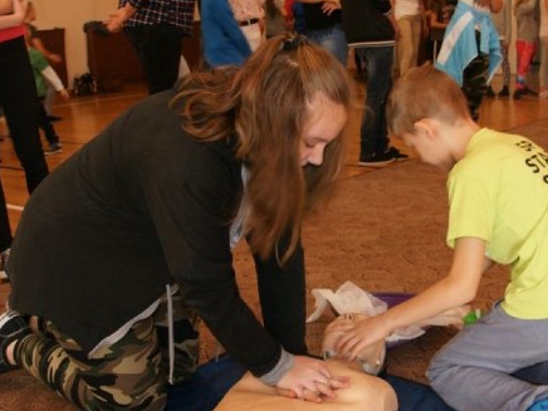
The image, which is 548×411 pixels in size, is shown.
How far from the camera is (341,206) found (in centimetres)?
373

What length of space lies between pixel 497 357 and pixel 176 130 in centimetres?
84

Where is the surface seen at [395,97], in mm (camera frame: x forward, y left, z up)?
(1769, -268, 237)

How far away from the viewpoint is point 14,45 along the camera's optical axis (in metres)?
2.78

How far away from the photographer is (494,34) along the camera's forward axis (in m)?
4.51

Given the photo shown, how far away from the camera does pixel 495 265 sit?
2.80 m

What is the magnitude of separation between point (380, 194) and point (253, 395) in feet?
8.00

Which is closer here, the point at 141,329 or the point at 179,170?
the point at 179,170

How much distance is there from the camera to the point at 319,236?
10.6 feet

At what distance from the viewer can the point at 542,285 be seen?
164cm

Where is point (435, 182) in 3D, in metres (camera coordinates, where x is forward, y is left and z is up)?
(4.13, -0.84, 0.12)

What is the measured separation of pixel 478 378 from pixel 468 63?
9.92 ft

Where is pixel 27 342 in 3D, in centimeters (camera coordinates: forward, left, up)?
(195, 60, -33)

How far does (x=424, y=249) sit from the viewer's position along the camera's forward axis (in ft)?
9.96

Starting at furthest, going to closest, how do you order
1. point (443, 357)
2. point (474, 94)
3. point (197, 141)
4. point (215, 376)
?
point (474, 94) > point (215, 376) > point (443, 357) > point (197, 141)

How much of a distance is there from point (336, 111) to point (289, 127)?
0.09 m

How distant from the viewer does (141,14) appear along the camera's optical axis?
3.90 metres

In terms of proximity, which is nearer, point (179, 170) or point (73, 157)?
point (179, 170)

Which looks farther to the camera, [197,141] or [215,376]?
[215,376]

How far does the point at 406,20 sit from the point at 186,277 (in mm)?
7025

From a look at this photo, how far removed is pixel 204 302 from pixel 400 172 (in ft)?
10.2

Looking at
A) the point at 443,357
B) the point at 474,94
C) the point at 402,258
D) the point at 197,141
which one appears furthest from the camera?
the point at 474,94

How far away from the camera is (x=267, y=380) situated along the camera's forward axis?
159 centimetres
